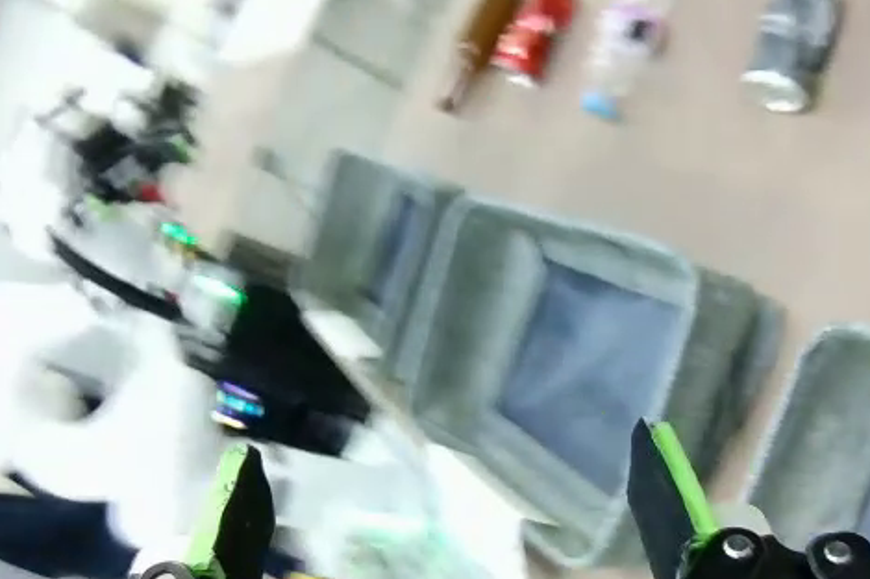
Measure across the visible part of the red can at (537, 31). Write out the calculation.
Real size ≈ 5.3 cm
Endpoints: (515, 20), (555, 41)
Size in the image = √((555 - 515)² + (41 - 20)²) = 45 px
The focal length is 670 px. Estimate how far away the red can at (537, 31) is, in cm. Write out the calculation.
Distance from the camera = focal length · real size / size in the image = 670 · 5.3 / 45 = 78.9 cm
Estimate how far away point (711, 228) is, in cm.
51.3
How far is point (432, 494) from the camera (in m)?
0.910
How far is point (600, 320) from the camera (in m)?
0.578
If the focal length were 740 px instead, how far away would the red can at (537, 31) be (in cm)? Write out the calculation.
Distance from the camera = focal length · real size / size in the image = 740 · 5.3 / 45 = 87.2 cm
